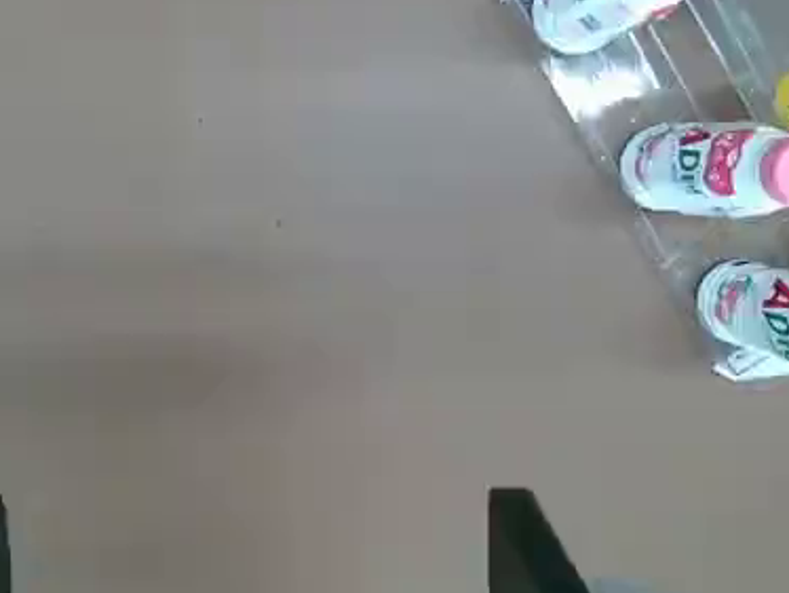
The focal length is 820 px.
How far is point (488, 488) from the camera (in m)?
0.66
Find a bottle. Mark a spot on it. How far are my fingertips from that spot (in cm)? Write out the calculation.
Where the fingertips would meet: pixel (255, 496), depth ≈ 15.6 cm
Bottle: pixel (707, 169), depth ≈ 50.4 cm
Forward = object depth - fingertip depth = 50.4 - 15.6 = 34.8 cm
Right of the fingertips ≈ 26.1 cm
Down from the fingertips ≈ -8.0 cm
Total distance = √(forward² + right² + down²) = √(34.8² + 26.1² + (-8.0)²) = 44.2 cm
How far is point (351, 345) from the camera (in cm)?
65.6
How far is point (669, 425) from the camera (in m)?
0.66
